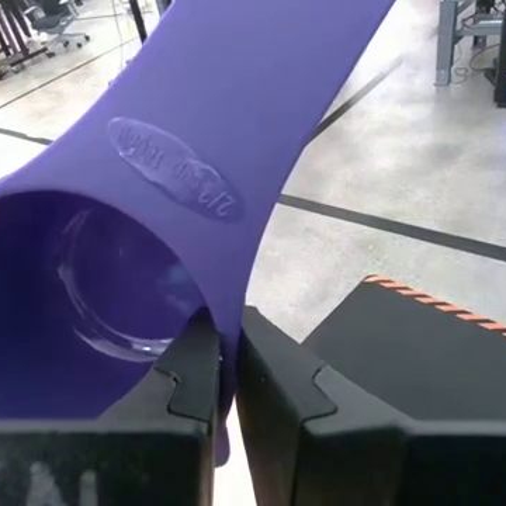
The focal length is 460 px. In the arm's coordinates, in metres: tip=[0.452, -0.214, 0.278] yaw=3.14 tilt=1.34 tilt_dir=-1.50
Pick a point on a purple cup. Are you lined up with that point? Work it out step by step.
Purple cup: at (104, 243)
Spot straight below the gripper: (231, 330)
Offset right in the image ≈ -0.035 m
Offset up in the image ≈ 0.039 m
Image right, in the arm's axes = (cos(yaw), sin(yaw)) = (cos(3.14), sin(3.14)) = (-1.000, 0.002)
Image up, in the arm's axes = (-sin(yaw), cos(yaw)) = (-0.002, -1.000)
Move = offset right × image right + offset up × image up = -0.035 × (-1.000, 0.002) + 0.039 × (-0.002, -1.000) = (0.035, -0.039) m
Target = tip + move = (0.452, -0.214) + (0.035, -0.039) = (0.487, -0.253) m
Length of the move = √(0.035² + (-0.039)²) = 0.052 m
Lined up (within 0.02 m)? 0.052 ≥ 0.02, so no
